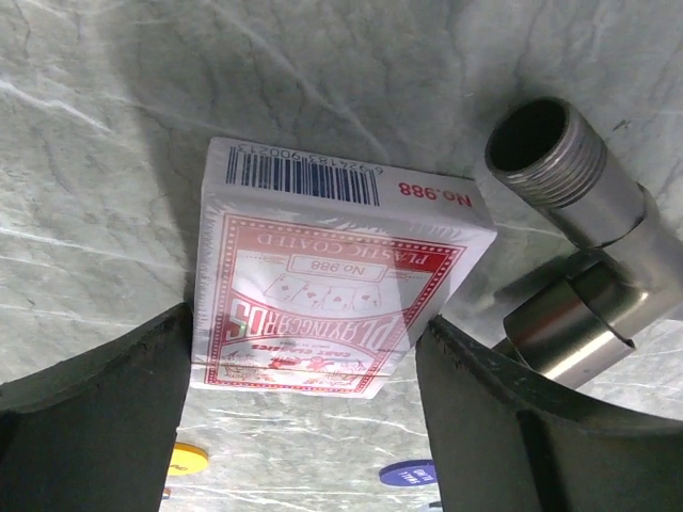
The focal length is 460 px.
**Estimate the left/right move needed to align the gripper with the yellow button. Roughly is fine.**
7 cm left

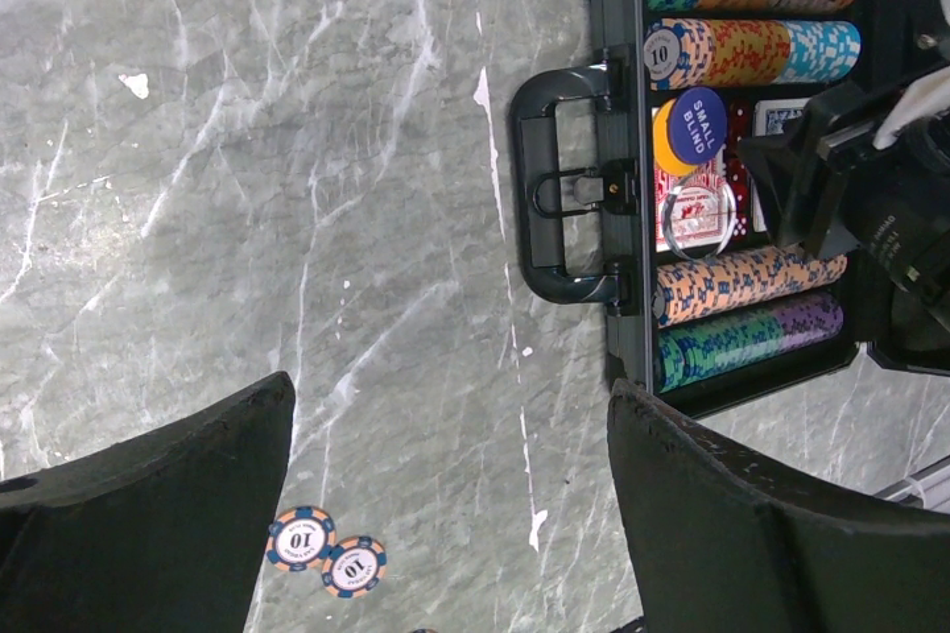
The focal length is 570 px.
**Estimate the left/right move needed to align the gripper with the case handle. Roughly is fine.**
6 cm right

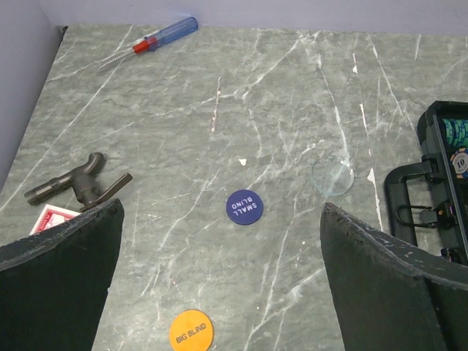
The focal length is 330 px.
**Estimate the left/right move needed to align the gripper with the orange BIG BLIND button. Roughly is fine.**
4 cm left

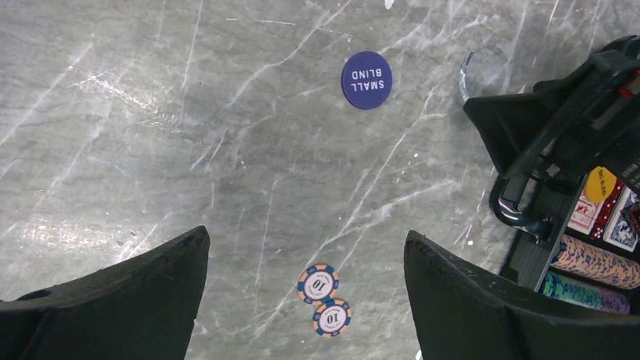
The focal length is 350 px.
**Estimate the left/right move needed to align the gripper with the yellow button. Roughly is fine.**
33 cm right

